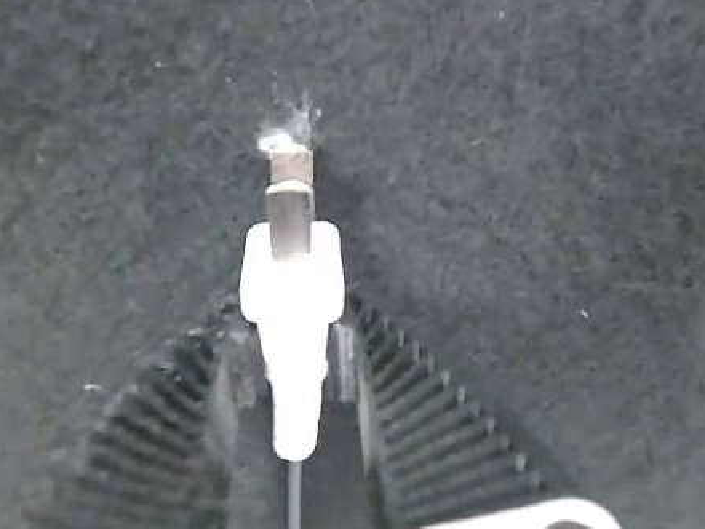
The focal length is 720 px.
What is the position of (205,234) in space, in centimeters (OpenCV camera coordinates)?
(-2.3, -0.5, 11.4)

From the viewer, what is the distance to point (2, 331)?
11.5cm

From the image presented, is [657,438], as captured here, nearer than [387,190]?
No

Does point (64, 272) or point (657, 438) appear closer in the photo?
point (64, 272)

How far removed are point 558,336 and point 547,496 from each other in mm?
50

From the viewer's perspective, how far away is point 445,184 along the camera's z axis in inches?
4.60

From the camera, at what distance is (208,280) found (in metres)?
0.117

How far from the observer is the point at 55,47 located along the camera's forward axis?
0.100 metres

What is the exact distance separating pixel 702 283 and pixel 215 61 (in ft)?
0.306

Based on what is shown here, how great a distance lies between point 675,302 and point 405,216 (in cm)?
5.4

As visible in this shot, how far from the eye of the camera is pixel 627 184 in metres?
0.122

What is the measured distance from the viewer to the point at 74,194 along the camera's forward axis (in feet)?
0.357

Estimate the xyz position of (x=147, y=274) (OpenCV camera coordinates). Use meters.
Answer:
(-0.033, 0.001, 0.115)

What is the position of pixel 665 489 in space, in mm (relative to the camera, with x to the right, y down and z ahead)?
(62, 45, 150)

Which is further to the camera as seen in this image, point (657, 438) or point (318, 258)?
point (657, 438)

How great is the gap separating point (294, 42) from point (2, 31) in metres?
0.041

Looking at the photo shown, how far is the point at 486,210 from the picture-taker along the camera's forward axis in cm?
12.0

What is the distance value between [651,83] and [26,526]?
0.351 ft

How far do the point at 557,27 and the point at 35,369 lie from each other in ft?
0.324

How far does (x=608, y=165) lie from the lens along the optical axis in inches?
4.73

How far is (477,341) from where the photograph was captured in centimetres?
12.9
